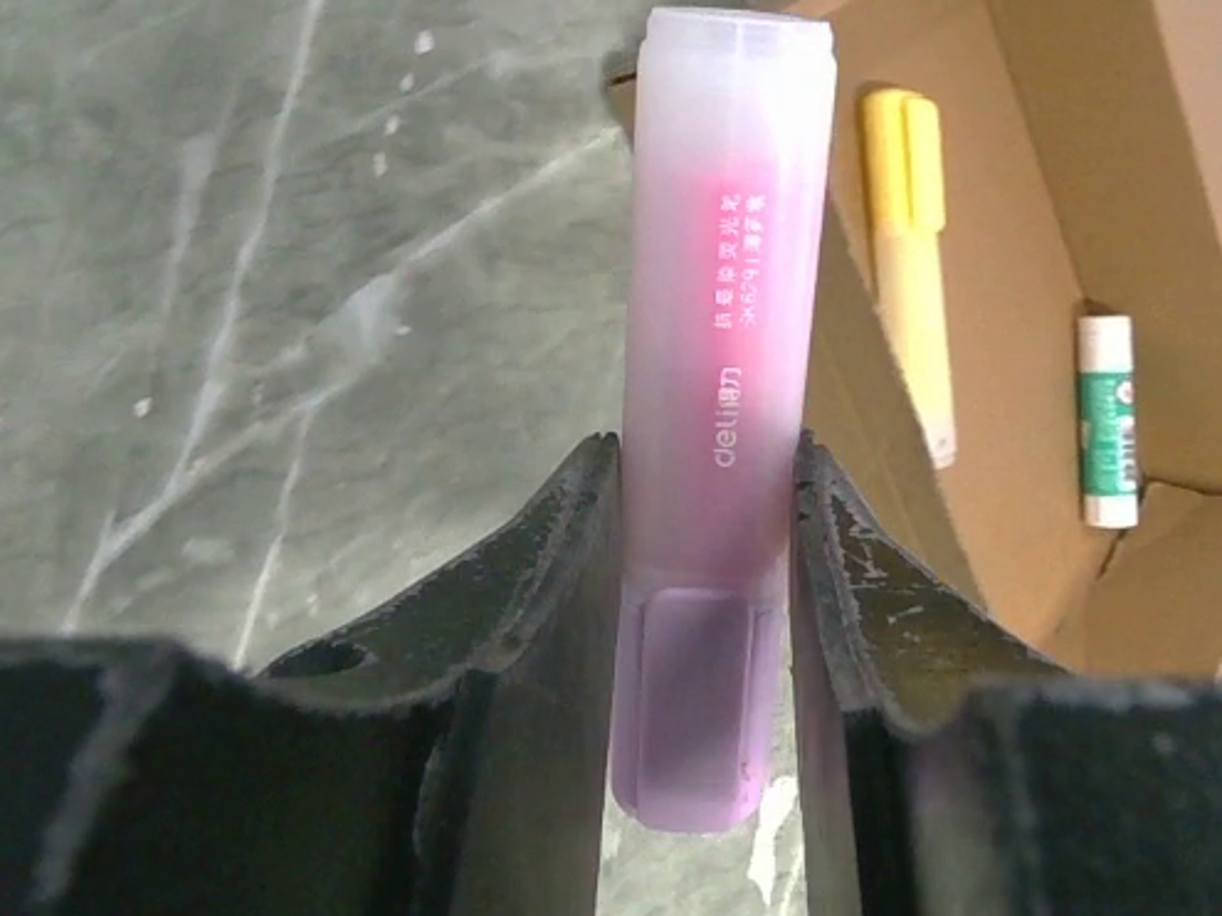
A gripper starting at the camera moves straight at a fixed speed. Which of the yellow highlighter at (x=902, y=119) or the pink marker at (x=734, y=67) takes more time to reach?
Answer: The yellow highlighter
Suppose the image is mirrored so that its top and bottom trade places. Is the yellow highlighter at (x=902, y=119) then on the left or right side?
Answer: Right
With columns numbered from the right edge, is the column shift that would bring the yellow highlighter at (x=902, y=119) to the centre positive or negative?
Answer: Positive
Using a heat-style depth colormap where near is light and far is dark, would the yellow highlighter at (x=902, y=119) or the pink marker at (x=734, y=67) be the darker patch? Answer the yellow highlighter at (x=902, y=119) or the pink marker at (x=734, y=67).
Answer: The yellow highlighter
